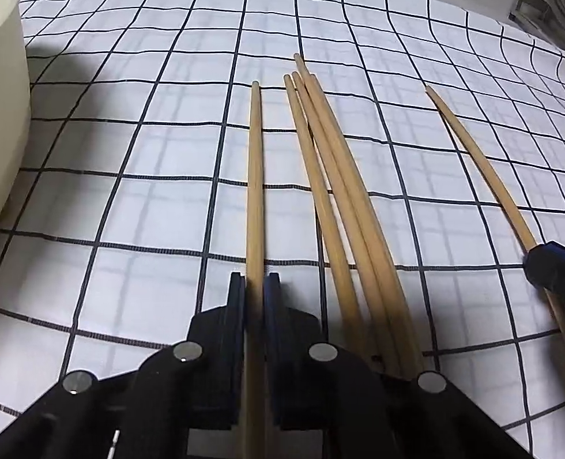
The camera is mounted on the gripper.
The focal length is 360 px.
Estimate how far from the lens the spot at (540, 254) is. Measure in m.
Around 0.143 metres.
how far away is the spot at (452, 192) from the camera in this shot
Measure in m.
Around 0.177 metres.
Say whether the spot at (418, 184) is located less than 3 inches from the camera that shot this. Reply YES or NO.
NO.
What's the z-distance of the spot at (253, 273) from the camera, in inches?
Around 5.3 inches.
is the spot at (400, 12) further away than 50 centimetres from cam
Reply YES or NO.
NO.
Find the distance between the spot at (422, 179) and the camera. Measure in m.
Around 0.179 metres.
